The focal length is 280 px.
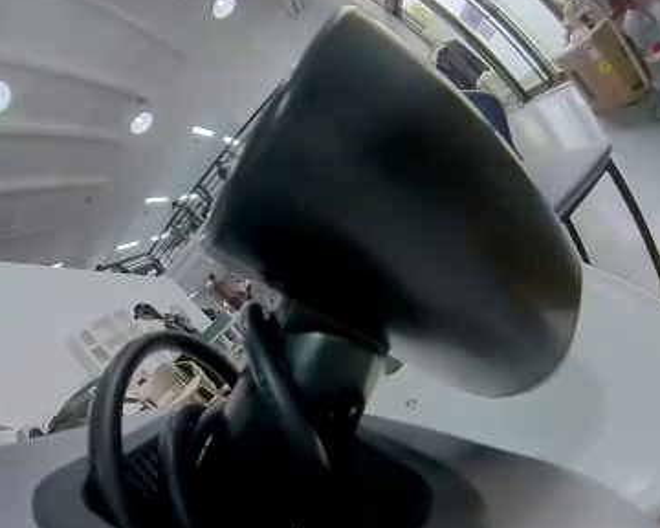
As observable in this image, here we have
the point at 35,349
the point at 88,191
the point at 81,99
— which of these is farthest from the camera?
the point at 88,191

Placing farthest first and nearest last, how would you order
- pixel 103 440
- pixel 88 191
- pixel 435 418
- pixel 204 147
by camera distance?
pixel 204 147, pixel 88 191, pixel 435 418, pixel 103 440

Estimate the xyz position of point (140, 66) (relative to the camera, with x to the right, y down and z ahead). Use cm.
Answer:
(-361.7, -417.4, 409.0)

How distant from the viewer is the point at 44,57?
237.7 cm

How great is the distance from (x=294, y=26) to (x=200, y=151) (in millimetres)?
3902

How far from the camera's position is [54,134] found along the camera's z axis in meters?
3.42

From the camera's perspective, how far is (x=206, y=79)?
562.5 centimetres

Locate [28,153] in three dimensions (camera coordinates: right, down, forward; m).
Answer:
(-5.628, -2.319, 3.134)

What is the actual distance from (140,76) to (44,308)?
501.6 cm

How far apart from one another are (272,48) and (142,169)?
4.48 m

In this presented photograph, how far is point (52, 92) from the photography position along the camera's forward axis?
113.97 inches

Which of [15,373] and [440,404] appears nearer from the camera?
[440,404]

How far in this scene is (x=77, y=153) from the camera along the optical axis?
417.5 cm

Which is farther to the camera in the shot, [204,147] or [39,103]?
[204,147]

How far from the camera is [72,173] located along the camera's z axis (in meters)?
4.35

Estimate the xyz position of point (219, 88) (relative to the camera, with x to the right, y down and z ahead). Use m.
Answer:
(-2.635, -4.588, 6.053)

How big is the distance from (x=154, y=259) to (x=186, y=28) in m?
5.67

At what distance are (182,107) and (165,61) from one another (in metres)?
1.32

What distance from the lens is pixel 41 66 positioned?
2421 millimetres

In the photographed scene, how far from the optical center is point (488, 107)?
82.5 cm

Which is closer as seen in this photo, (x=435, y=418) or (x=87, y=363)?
(x=435, y=418)

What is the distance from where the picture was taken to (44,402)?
1.60 metres

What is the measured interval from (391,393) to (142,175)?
8.06m
